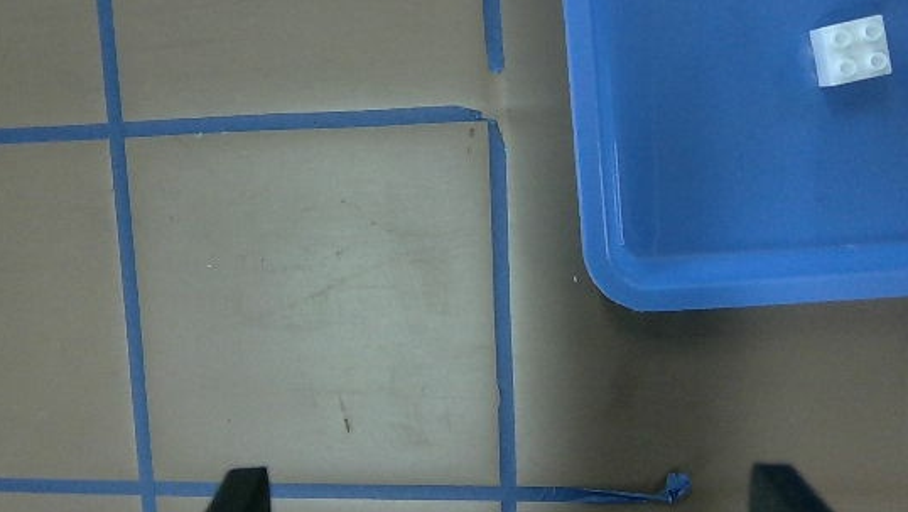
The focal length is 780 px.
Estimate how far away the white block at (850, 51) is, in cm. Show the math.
Real size: about 3.2 cm
Edges: (845, 23), (856, 81)
Size in the image = sqrt((856 - 845)^2 + (81 - 23)^2) = 59 px
Depth = focal length * real size / size in the image = 780 * 3.2 / 59 = 42.3 cm
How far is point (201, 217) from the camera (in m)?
0.50
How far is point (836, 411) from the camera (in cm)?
46.7
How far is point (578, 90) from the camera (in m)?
0.43
